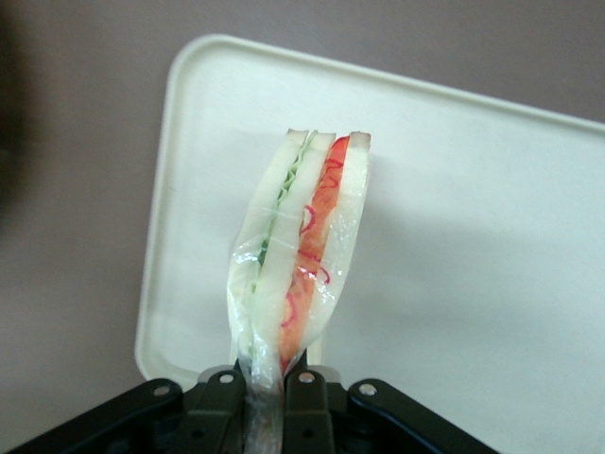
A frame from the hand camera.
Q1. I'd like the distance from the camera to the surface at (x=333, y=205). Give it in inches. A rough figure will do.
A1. Around 6 in.

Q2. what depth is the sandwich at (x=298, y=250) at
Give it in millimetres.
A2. Approximately 132 mm.

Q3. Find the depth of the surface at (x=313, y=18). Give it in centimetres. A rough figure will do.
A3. 23 cm, roughly.

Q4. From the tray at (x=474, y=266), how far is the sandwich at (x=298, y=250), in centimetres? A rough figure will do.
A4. I'd say 17 cm.

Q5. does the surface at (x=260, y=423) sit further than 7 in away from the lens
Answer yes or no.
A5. No.

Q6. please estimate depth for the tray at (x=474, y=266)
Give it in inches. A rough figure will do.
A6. Depth: 10 in.

